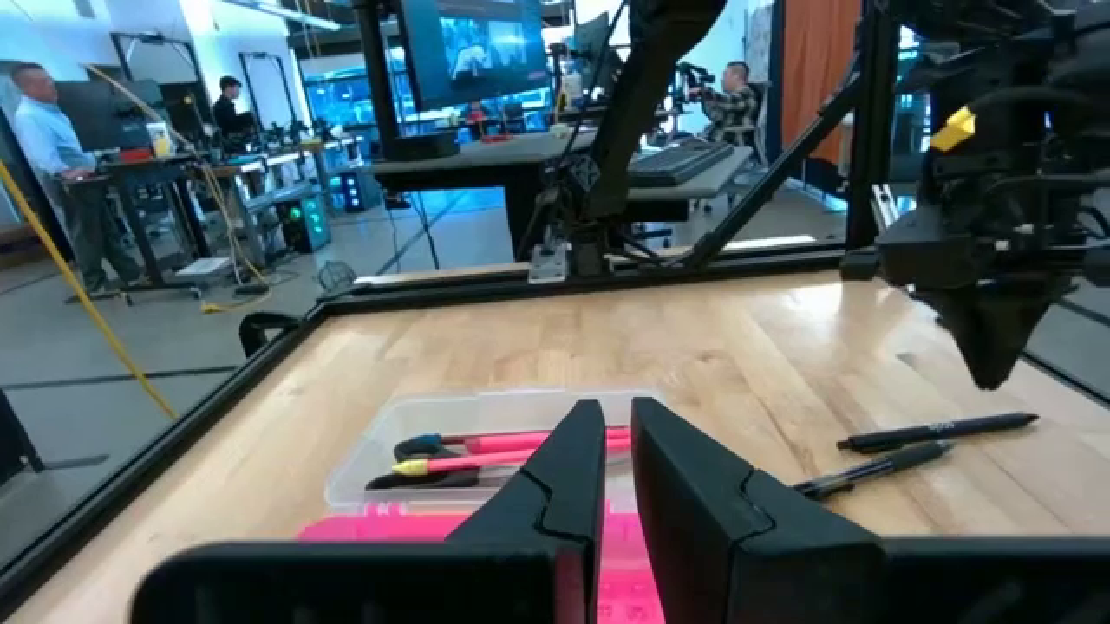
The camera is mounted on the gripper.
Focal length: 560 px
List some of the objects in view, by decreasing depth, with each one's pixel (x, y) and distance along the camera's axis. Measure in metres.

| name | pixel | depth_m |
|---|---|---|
| black computer tower | [358, 191] | 4.962 |
| black computer tower | [304, 226] | 4.370 |
| computer monitor | [186, 104] | 3.987 |
| computer monitor | [103, 118] | 3.633 |
| computer monitor | [457, 51] | 1.233 |
| clear plastic tray | [403, 418] | 0.451 |
| pink pen | [505, 442] | 0.412 |
| black pen | [881, 441] | 0.386 |
| pink pen | [437, 465] | 0.384 |
| black pen | [821, 487] | 0.348 |

